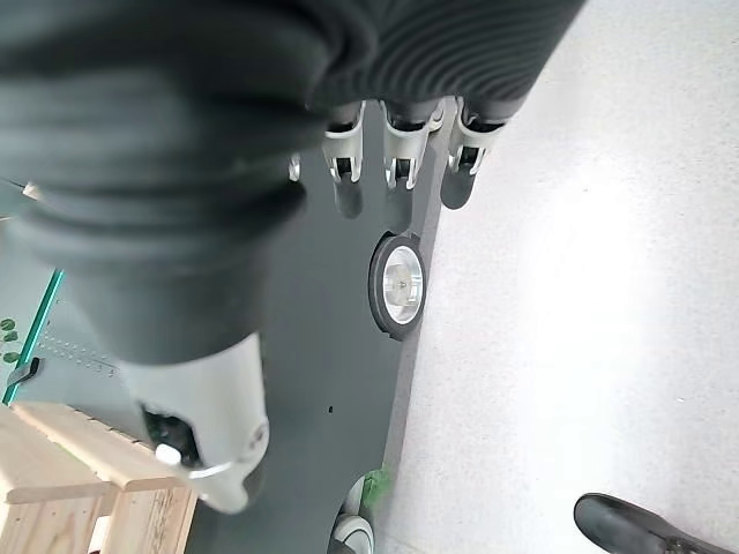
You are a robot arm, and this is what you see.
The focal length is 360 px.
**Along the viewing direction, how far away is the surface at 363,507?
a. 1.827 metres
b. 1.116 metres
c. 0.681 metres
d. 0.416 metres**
c

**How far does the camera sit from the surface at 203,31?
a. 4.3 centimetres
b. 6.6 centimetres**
a

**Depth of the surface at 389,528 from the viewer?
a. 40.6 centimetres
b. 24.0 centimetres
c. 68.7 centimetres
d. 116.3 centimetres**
c

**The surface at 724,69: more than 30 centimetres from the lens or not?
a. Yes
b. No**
a

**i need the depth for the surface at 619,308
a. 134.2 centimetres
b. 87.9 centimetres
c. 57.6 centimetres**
c

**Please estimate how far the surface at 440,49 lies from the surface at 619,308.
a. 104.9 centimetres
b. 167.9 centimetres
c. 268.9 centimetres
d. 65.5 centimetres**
d

